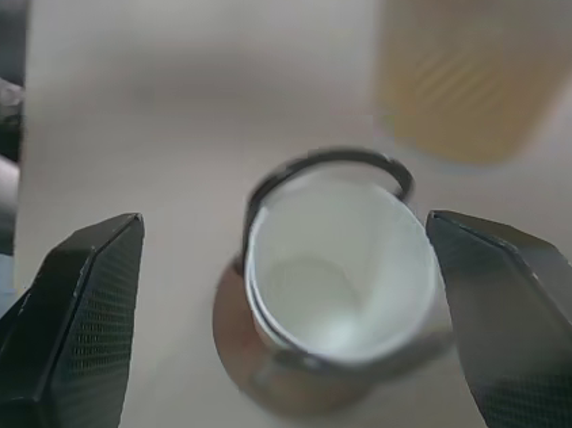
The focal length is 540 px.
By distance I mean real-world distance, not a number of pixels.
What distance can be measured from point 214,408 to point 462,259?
221 millimetres

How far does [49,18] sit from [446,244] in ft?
1.195

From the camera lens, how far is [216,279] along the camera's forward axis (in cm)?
30.7

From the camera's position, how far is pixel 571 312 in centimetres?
7.0

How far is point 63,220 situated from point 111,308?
0.253 m

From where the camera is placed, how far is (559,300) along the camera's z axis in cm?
7.1

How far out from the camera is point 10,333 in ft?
0.204

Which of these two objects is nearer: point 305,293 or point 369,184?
point 369,184

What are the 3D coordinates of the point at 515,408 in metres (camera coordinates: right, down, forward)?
(0.031, 0.027, 0.078)

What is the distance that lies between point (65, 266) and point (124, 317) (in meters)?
0.019

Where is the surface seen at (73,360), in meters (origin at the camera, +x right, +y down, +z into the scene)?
(-0.026, 0.018, 0.064)

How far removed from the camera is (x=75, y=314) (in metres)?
0.065

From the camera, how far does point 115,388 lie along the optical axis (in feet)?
0.268

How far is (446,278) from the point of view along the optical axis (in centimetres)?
10.1

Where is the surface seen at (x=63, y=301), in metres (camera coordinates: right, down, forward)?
(-0.028, 0.011, 0.066)

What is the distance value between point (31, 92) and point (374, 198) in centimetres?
24.9

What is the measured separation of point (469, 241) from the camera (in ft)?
0.299

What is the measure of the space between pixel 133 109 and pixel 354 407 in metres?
0.225

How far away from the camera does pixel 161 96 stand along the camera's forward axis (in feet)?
1.149

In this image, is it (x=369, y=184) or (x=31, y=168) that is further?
(x=31, y=168)
